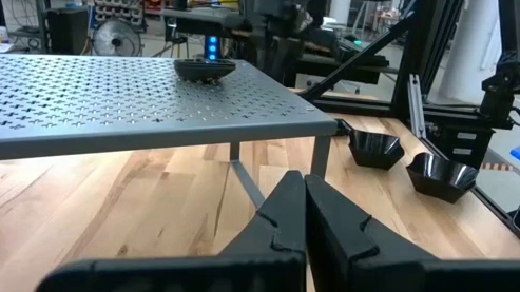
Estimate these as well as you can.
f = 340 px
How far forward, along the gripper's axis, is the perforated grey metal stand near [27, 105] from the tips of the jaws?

12.9 cm.

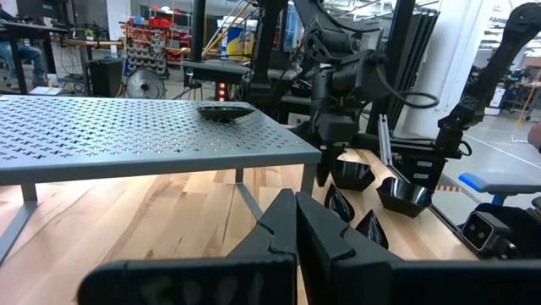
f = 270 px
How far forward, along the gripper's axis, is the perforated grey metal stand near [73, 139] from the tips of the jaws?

12.7 cm.

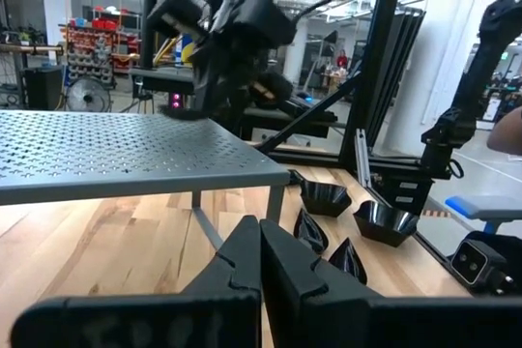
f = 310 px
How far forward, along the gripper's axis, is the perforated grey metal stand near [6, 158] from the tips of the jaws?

12.7 cm.

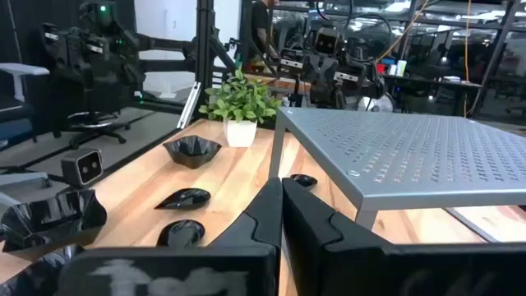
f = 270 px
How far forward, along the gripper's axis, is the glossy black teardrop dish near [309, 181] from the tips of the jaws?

33.9 cm.

